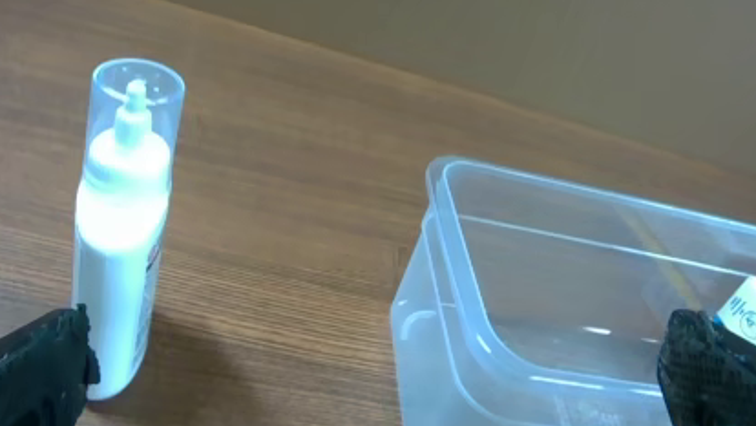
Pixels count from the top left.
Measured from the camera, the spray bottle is 20 centimetres away.
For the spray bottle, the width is 3 centimetres.
